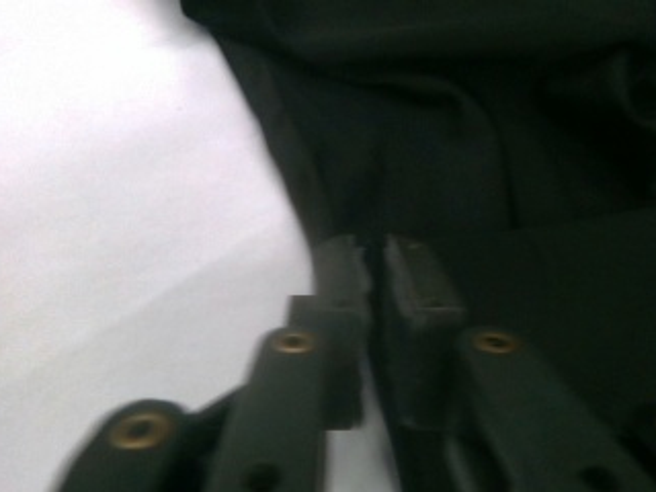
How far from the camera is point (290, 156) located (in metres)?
0.156

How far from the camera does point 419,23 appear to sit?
0.592 feet

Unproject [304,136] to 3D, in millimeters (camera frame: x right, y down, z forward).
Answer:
(-9, -40, 163)

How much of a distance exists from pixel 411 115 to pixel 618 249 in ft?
0.310

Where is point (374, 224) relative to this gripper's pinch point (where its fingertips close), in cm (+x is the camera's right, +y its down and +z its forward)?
(0.6, -1.5, 3.2)

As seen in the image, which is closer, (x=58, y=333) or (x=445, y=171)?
(x=58, y=333)

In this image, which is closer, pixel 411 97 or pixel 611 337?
pixel 611 337

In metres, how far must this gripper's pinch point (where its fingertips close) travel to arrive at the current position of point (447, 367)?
0.041

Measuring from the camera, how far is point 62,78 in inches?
6.20

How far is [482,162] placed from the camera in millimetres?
173

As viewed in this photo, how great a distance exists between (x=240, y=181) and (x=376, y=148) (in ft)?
0.171

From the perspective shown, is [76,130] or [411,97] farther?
[411,97]

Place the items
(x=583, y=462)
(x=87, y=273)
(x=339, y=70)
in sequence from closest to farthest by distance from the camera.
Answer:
(x=583, y=462) < (x=87, y=273) < (x=339, y=70)

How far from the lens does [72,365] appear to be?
115 mm

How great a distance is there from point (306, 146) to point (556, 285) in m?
0.100

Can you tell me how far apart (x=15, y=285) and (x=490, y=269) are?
143 mm

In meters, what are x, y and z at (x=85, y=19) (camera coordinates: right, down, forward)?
(-0.095, -0.089, 0.173)

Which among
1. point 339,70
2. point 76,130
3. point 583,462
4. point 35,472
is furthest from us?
point 339,70

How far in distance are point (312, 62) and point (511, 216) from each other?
0.319ft

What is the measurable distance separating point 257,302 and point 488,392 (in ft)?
0.271

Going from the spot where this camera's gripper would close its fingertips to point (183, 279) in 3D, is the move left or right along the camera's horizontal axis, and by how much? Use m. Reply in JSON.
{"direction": "left", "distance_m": 0.052}

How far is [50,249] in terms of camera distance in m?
0.128

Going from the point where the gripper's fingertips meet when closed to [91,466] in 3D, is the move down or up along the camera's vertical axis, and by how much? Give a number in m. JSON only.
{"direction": "down", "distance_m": 0.019}

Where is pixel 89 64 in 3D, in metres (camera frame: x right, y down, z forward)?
(-0.088, -0.067, 0.163)

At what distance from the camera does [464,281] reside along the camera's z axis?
14.0 centimetres

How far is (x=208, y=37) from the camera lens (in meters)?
0.180

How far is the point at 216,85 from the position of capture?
169 millimetres
